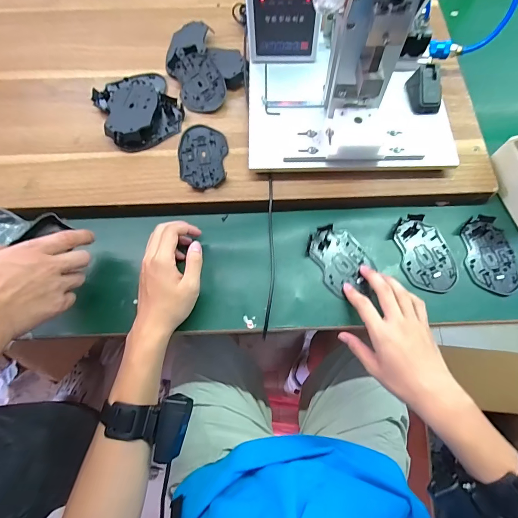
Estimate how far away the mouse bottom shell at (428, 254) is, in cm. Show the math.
Edges: (408, 215), (439, 293)
True size ~ 12.2 cm
Apparent size = sqrt((439 - 408)**2 + (293 - 215)**2) = 84 px
Focal length ~ 320 px
Depth = focal length * true size / apparent size = 320 * 12.2 / 84 = 46.5 cm
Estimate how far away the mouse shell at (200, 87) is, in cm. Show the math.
Edges: (199, 53), (199, 113)
True size ~ 9.8 cm
Apparent size = 113 - 53 = 60 px
Depth = focal length * true size / apparent size = 320 * 9.8 / 60 = 52.3 cm
